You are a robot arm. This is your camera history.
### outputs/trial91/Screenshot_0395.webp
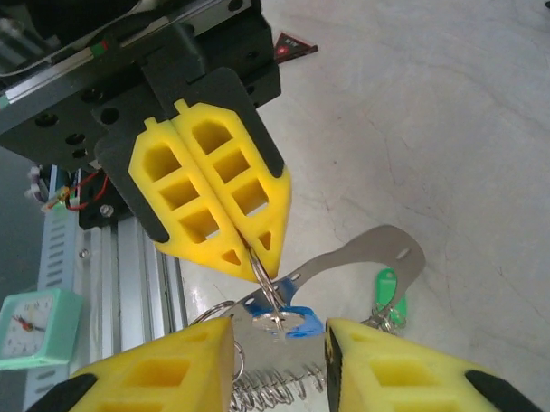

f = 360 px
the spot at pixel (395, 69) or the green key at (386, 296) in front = The green key at (386, 296).
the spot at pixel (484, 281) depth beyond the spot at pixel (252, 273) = 0.157 metres.
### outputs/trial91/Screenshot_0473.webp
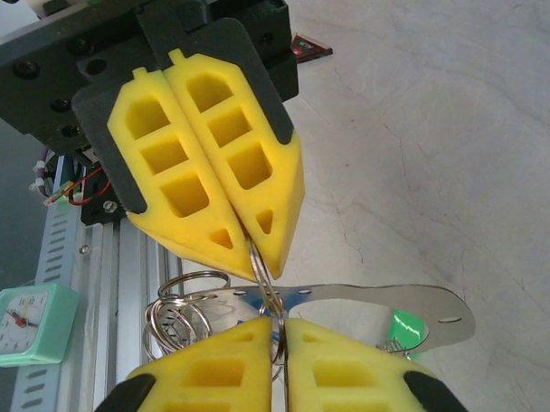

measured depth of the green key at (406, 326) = 0.257 metres.
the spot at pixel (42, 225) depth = 0.385 metres.
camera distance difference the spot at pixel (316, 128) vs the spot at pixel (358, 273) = 0.094 metres.
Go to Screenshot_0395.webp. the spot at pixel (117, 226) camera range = 0.378 metres.
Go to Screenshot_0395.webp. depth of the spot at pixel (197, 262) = 0.115 metres.
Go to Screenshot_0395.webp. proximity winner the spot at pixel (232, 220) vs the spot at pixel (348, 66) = The spot at pixel (232, 220).
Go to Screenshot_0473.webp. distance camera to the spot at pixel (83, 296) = 0.325 metres.
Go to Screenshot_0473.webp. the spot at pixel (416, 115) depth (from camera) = 0.365 metres.
